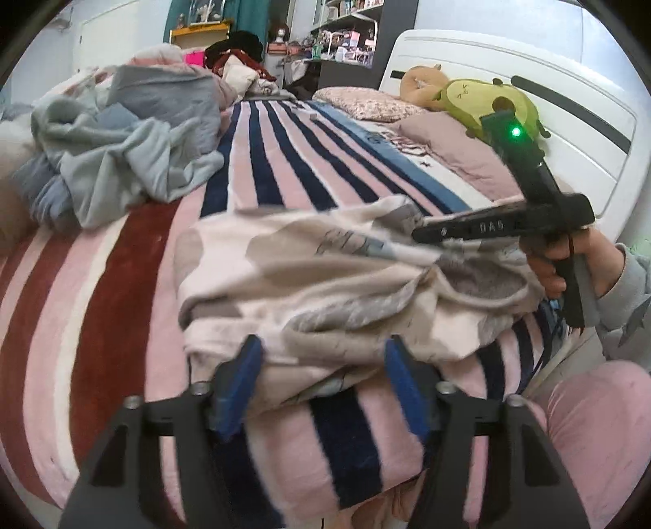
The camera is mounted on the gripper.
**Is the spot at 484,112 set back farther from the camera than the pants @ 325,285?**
Yes

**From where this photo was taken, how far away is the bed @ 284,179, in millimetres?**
Its depth is about 355 mm.

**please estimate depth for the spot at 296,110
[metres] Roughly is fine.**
Around 0.83 m.

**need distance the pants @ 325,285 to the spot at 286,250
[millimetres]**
They're about 36 mm apart.

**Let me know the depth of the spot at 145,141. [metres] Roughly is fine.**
0.24 m or so.

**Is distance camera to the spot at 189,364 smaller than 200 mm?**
Yes

